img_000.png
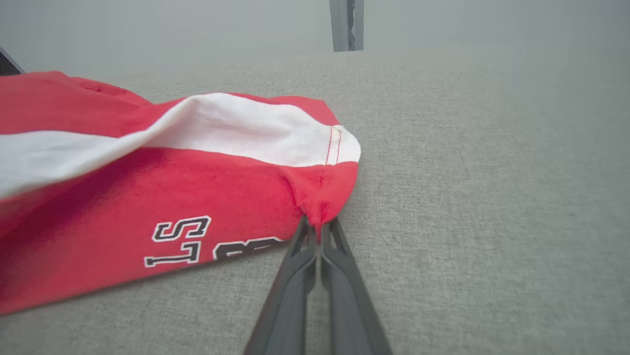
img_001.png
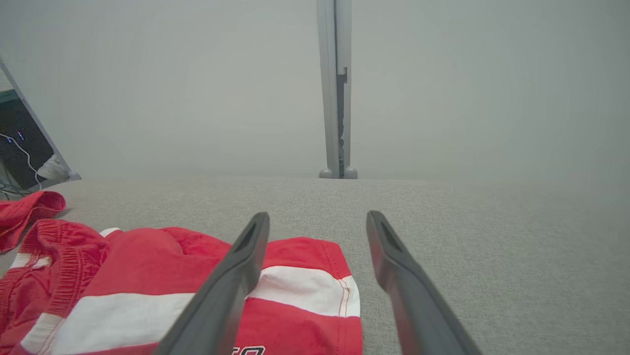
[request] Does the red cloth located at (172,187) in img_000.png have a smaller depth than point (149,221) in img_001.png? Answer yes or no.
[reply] yes
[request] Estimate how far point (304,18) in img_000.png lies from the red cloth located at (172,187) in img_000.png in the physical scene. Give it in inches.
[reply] around 20.9 inches
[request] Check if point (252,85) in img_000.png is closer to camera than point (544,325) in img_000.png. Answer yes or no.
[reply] no
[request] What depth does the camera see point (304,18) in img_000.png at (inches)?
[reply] around 20.2 inches
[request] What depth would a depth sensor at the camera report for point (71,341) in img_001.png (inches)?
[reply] around 5.8 inches
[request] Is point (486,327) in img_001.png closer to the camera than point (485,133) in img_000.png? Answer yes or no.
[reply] no
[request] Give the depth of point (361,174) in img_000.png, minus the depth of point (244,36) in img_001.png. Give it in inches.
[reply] -16.5 inches
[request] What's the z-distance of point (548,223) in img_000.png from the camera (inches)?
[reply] around 4.3 inches
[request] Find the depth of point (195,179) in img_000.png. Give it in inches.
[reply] around 5.5 inches
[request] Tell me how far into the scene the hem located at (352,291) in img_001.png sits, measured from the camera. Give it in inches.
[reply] around 8.5 inches
